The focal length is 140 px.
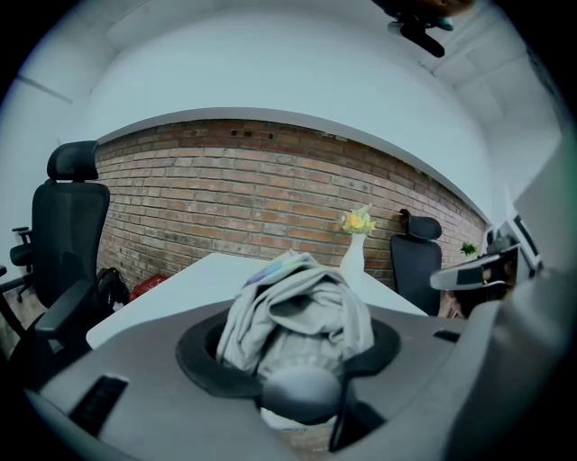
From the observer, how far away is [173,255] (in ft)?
2.08

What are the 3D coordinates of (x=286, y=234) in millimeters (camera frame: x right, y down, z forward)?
(-10, 23, 666)

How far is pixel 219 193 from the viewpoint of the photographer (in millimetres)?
624

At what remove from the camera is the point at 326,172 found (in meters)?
0.65

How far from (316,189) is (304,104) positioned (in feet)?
1.32

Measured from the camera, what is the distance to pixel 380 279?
0.74 m

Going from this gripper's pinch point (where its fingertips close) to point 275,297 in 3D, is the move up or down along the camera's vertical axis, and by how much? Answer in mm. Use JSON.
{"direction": "up", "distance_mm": 17}

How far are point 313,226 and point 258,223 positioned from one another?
10.68 inches

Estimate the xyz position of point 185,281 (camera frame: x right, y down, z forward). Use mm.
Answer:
(-314, 158, 344)

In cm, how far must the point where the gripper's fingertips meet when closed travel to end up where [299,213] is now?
56.9

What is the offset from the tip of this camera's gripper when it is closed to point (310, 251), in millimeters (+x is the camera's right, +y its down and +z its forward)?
(105, 57, 573)

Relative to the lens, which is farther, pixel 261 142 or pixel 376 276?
pixel 376 276

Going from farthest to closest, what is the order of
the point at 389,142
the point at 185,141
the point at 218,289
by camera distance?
the point at 185,141 > the point at 389,142 > the point at 218,289

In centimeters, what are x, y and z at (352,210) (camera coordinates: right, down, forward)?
(33.8, -10.5, 68.0)

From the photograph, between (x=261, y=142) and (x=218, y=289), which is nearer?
(x=218, y=289)

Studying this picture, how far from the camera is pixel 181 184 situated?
1.978 feet

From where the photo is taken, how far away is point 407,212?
0.58 m

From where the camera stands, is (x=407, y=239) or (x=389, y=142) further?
(x=407, y=239)

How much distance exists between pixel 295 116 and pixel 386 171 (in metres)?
0.60

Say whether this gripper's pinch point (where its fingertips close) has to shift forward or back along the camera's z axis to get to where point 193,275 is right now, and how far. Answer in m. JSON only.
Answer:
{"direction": "forward", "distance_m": 0.282}

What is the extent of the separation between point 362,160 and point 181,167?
39.43 inches

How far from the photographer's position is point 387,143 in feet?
1.75

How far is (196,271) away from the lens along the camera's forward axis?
0.42m

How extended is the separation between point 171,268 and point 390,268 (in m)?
1.34

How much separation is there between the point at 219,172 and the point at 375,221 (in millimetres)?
878

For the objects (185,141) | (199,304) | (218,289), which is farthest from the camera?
(185,141)

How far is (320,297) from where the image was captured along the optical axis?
0.242 feet
